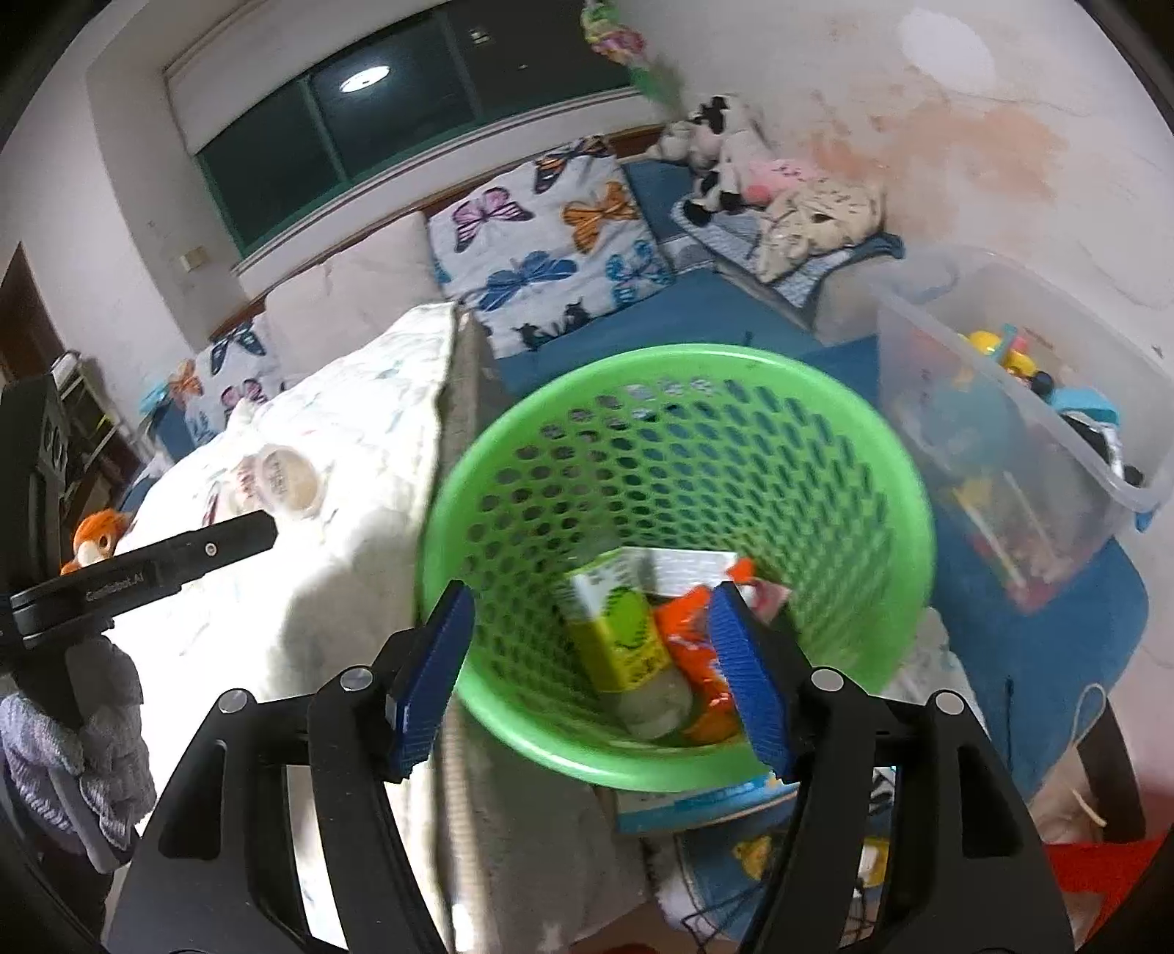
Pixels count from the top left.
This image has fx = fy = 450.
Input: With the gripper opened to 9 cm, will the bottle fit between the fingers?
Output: Yes
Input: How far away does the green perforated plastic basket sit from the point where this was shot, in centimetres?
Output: 33.1
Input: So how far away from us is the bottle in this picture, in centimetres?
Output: 30.7
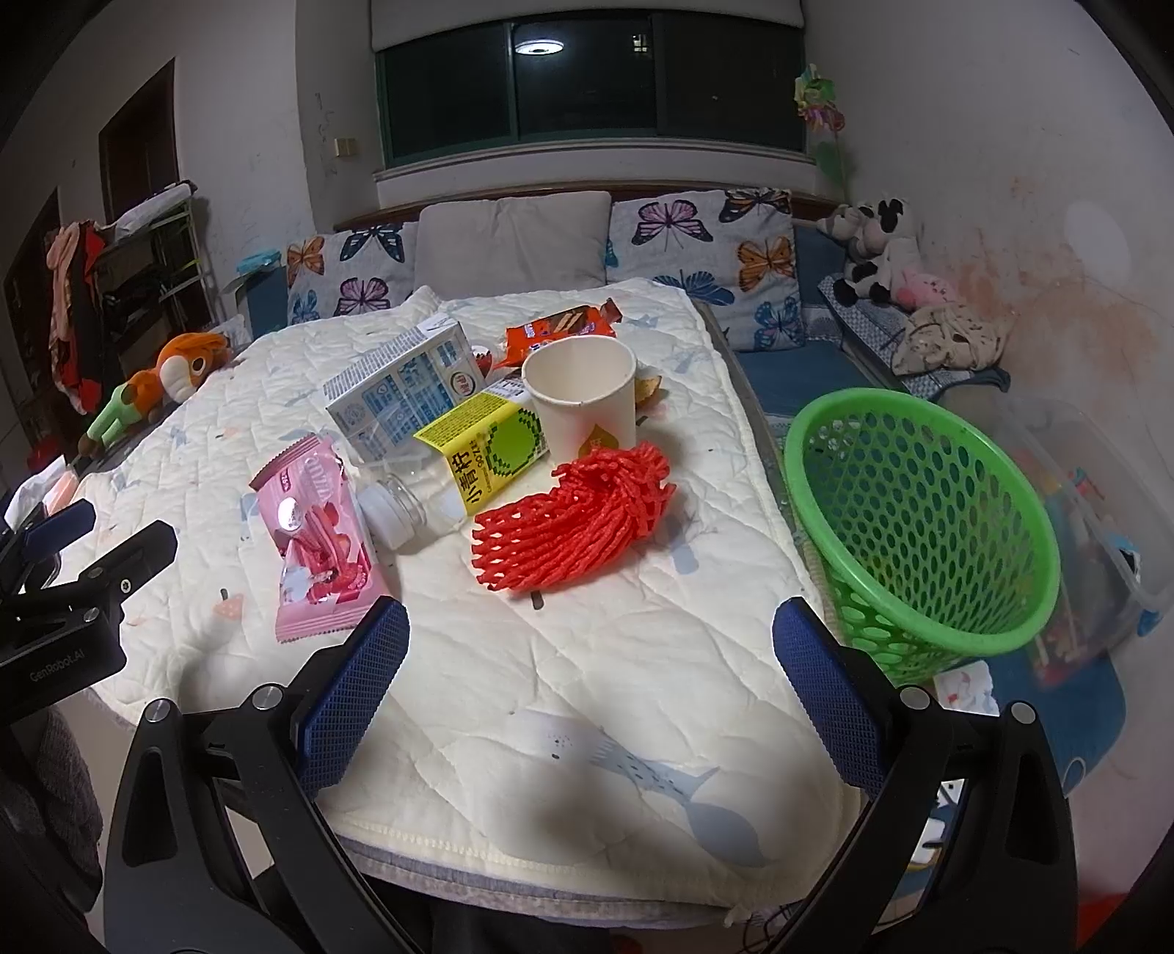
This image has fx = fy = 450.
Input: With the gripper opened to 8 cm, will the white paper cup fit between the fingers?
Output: Yes
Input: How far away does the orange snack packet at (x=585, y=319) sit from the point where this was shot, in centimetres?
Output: 34.0
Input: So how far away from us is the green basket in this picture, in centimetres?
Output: 38.6
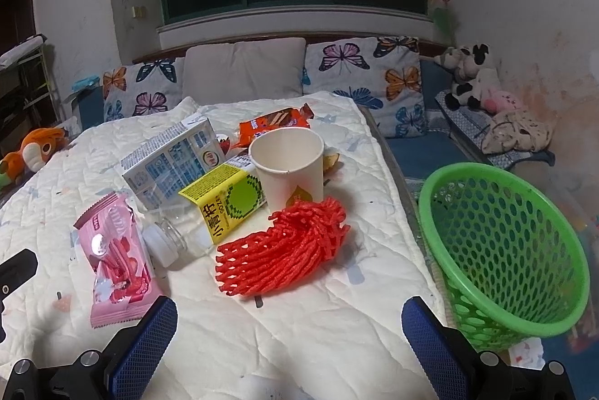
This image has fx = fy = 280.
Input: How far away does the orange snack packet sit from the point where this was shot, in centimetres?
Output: 32.0
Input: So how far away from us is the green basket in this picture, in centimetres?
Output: 36.4
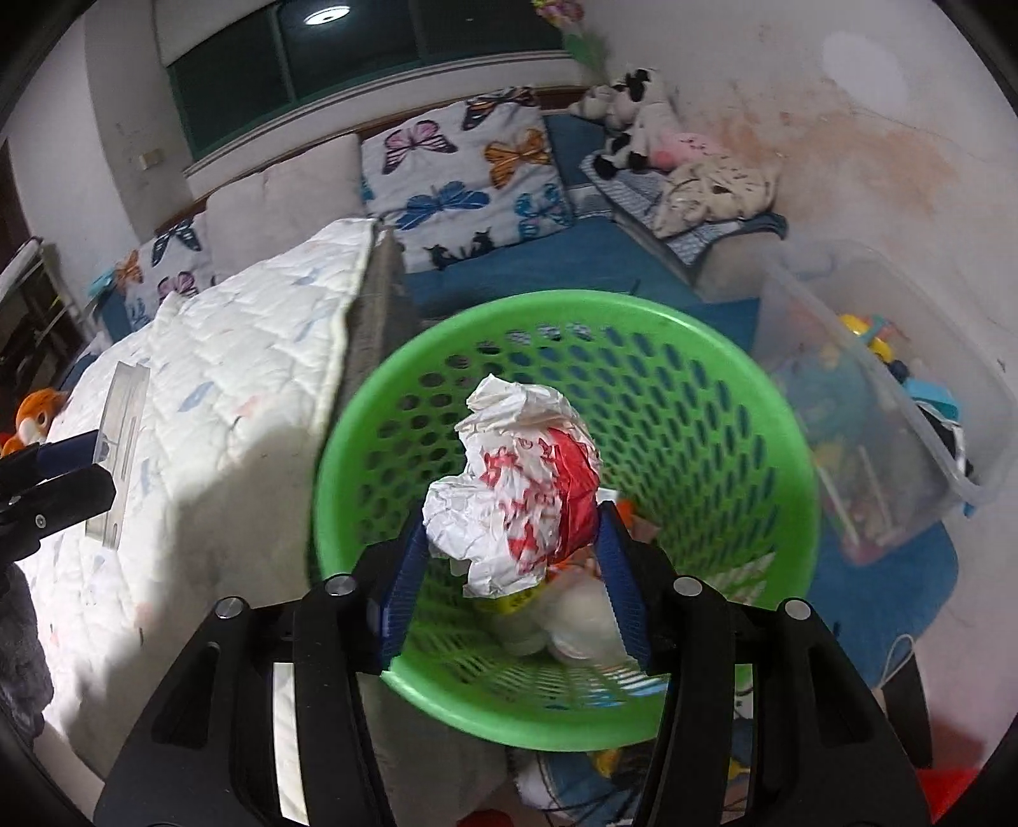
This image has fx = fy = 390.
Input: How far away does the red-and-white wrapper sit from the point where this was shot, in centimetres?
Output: 9.6
